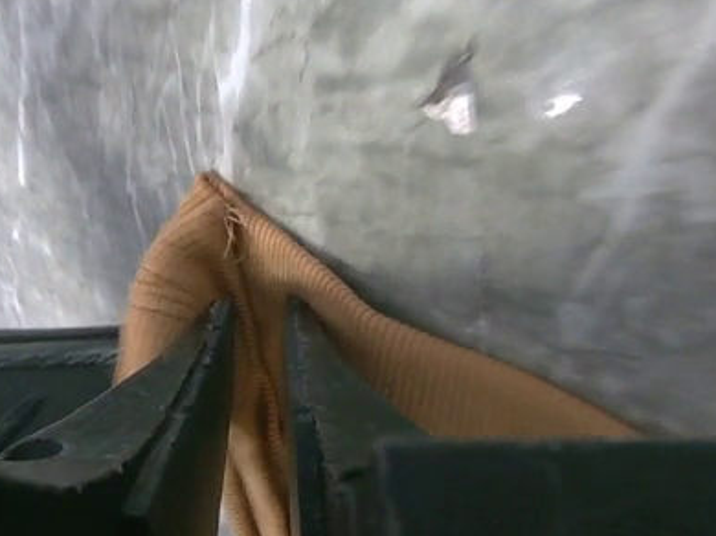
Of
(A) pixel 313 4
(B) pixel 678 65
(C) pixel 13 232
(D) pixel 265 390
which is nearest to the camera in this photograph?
(B) pixel 678 65

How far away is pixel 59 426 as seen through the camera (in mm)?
82

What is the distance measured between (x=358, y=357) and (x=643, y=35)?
74mm

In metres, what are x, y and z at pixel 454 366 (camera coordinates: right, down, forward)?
(0.016, 0.016, 0.124)

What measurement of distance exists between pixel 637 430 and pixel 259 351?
78 millimetres

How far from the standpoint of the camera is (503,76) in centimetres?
9.5

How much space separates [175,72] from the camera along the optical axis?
0.485 feet

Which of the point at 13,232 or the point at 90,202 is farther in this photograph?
the point at 13,232

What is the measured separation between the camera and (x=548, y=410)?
11.5cm

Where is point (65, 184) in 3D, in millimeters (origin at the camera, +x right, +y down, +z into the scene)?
(-92, -26, 219)

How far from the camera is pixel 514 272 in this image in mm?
110

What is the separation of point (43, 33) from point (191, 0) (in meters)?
0.074

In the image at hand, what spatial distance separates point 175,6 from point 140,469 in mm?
96

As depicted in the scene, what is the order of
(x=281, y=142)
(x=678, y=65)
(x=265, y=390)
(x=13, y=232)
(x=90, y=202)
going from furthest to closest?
(x=13, y=232) > (x=90, y=202) > (x=265, y=390) > (x=281, y=142) > (x=678, y=65)

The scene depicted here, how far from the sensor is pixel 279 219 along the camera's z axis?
0.146 m

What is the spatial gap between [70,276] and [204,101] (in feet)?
0.453

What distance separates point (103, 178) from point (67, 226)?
48 mm

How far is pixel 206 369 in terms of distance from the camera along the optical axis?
0.383 feet

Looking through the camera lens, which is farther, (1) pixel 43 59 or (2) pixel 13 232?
(2) pixel 13 232

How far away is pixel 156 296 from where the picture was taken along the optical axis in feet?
0.479

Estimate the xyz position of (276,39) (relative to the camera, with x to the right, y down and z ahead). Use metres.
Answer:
(-0.014, -0.039, 0.122)

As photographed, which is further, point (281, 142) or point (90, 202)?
point (90, 202)

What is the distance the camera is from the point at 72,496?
0.053 metres
